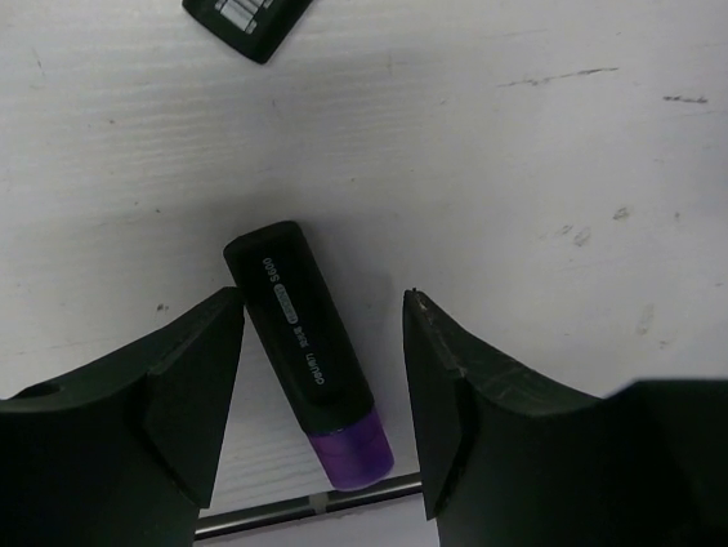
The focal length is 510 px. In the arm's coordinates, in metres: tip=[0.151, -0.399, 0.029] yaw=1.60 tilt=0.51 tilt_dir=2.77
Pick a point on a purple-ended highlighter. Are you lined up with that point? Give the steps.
Purple-ended highlighter: at (307, 354)
Where the gripper would land: (317, 291)
Gap right in the picture ≈ -0.004 m
Gap up in the picture ≈ -0.021 m
Picture right, in the arm's axes = (cos(yaw), sin(yaw)) = (cos(1.60), sin(1.60)) = (-0.029, 1.000)
Picture up, in the arm's axes = (-sin(yaw), cos(yaw)) = (-1.000, -0.029)
Move = gap right · picture right + gap up · picture up = -0.004 · (-0.029, 1.000) + (-0.021) · (-1.000, -0.029) = (0.021, -0.003) m
Goal = tip + move = (0.151, -0.399) + (0.021, -0.003) = (0.172, -0.402) m
Length of the move = √(0.021² + (-0.003)²) = 0.021 m
Lined up (within 0.02 m)? 0.021 ≥ 0.02, so no
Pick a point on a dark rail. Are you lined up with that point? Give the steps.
Dark rail: at (309, 511)
Where the gripper would land: (317, 291)
Gap right in the picture ≈ -0.003 m
Gap up in the picture ≈ -0.114 m
Picture right, in the arm's axes = (cos(yaw), sin(yaw)) = (cos(1.60), sin(1.60)) = (-0.029, 1.000)
Picture up, in the arm's axes = (-sin(yaw), cos(yaw)) = (-1.000, -0.029)
Move = gap right · picture right + gap up · picture up = -0.003 · (-0.029, 1.000) + (-0.114) · (-1.000, -0.029) = (0.114, 0.000) m
Goal = tip + move = (0.151, -0.399) + (0.114, 0.000) = (0.265, -0.399) m
Length of the move = √(0.114² + 0.000²) = 0.114 m
Lined up (within 0.02 m)? 0.114 ≥ 0.02, so no
